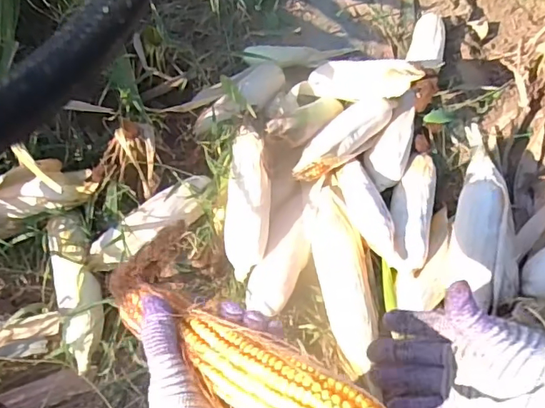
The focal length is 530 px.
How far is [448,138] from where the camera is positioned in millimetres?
878

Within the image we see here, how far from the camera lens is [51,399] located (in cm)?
66.3

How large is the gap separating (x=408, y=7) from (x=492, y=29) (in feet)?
0.545

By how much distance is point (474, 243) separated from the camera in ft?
2.382

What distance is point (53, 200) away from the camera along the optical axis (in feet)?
2.377

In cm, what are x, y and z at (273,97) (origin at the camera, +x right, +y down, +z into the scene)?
(0.1, -17.8, 88.5)

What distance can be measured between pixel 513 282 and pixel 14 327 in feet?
2.145

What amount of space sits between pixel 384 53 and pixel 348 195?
14.59 inches

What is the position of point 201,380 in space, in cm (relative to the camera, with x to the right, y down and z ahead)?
(-5.0, 12.3, 36.5)

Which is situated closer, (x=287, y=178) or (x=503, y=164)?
(x=287, y=178)

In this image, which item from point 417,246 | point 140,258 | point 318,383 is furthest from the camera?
point 417,246

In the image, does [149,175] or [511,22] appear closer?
[149,175]

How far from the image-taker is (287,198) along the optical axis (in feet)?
2.585

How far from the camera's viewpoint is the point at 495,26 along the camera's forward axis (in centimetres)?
104.4

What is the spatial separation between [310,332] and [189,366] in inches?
14.96

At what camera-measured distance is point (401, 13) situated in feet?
3.423

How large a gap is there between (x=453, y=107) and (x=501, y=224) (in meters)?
0.278

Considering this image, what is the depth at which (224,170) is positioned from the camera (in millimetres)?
771

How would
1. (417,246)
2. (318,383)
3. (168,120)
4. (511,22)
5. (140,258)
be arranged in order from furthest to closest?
(511,22), (168,120), (417,246), (140,258), (318,383)

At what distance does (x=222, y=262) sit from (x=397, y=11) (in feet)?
2.082

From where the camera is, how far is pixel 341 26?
1.025 metres

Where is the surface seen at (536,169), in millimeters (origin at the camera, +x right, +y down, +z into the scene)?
(415, -55, 856)

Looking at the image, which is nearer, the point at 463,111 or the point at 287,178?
the point at 287,178
